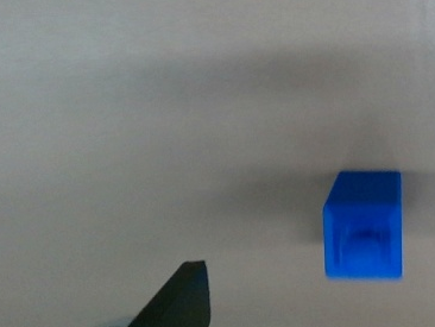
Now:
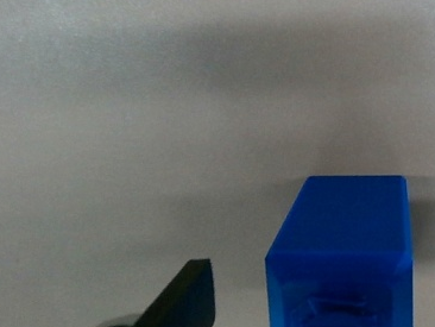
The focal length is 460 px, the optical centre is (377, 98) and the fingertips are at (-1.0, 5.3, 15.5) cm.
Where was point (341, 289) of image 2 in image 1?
[363, 228]
